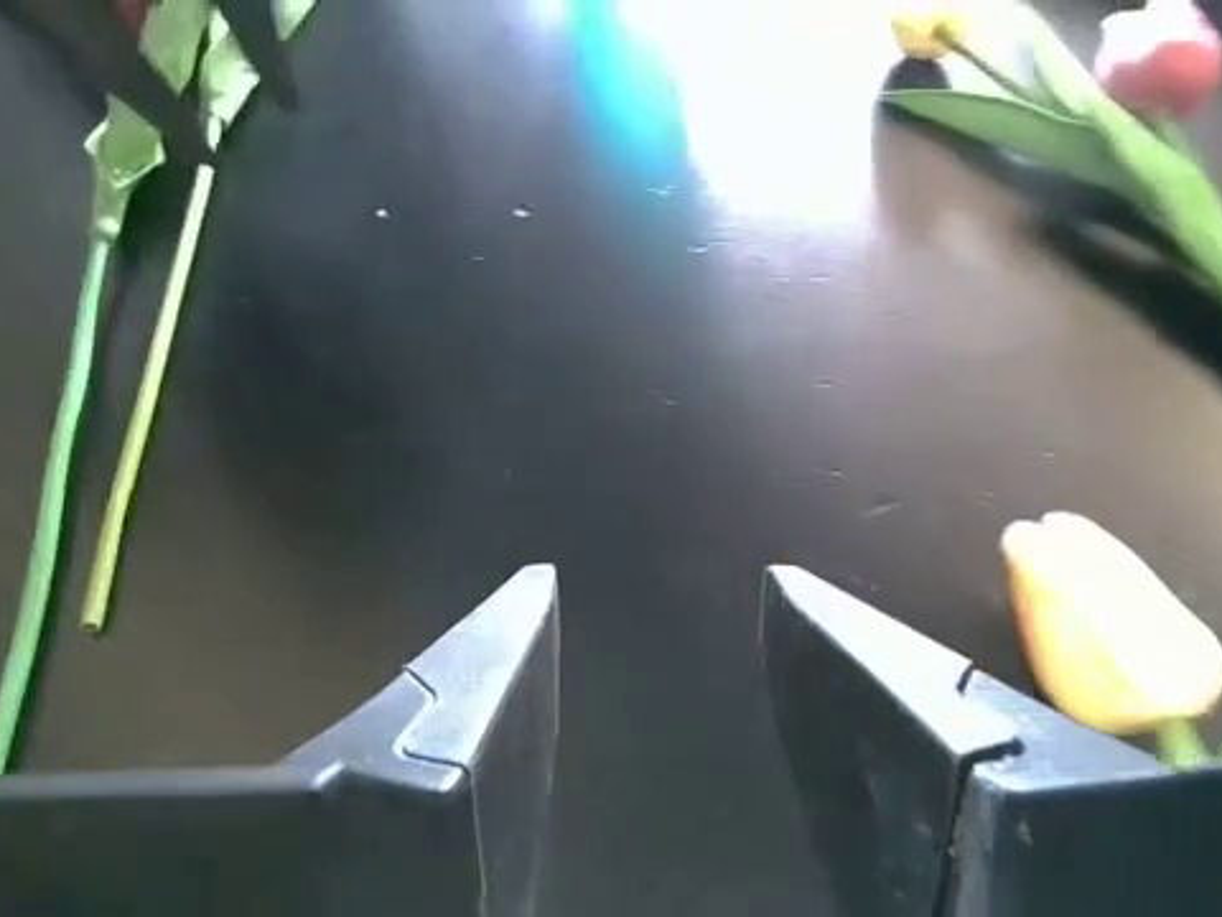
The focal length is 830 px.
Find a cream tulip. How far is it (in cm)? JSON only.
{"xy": [1108, 625], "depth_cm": 16.0}
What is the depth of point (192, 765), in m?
0.168
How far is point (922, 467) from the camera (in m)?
0.209
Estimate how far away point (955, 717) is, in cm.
6.7
